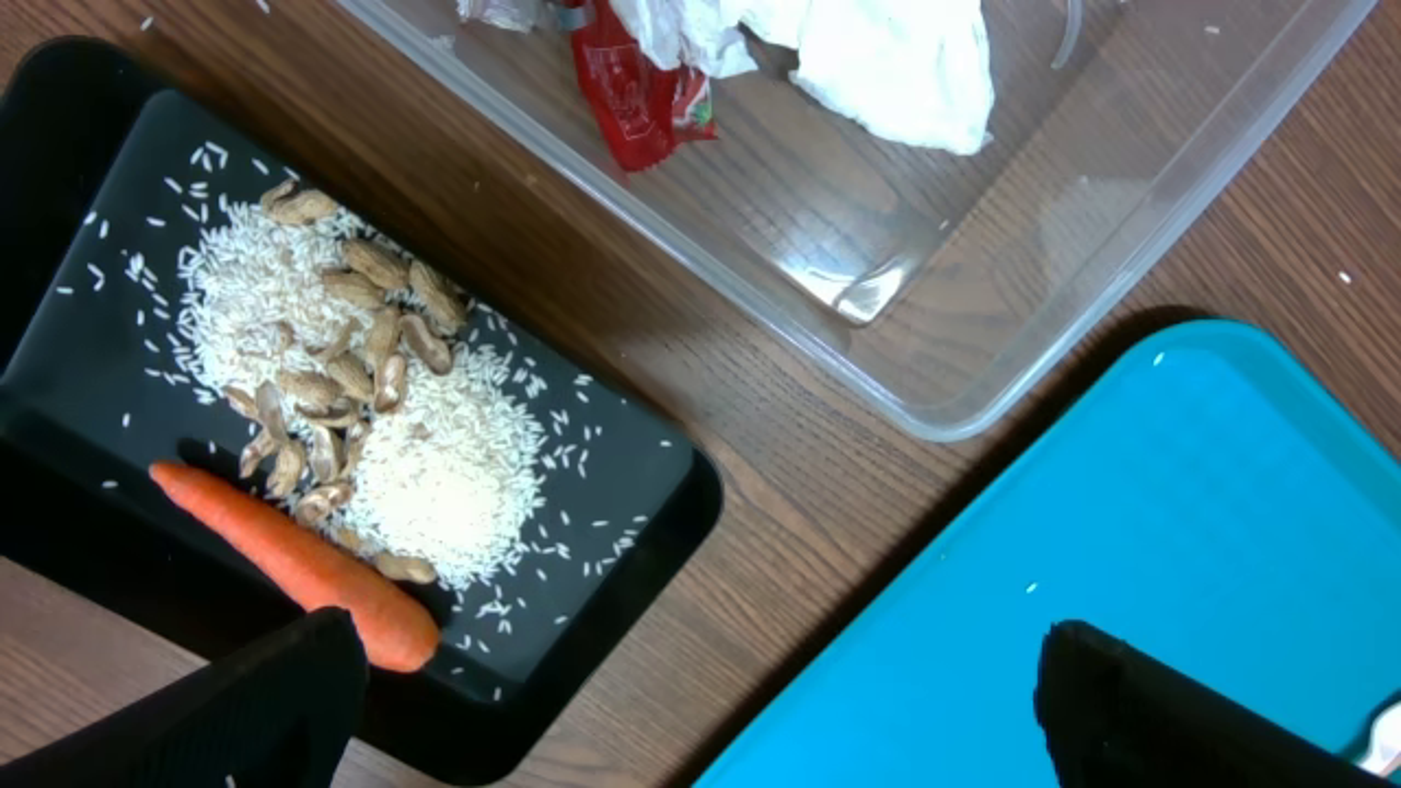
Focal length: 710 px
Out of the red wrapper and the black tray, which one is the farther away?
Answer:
black tray
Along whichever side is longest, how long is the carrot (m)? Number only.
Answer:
0.130
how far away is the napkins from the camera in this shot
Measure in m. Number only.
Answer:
0.252
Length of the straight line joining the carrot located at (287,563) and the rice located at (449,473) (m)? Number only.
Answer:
0.075
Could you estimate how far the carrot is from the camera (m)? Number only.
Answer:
0.291
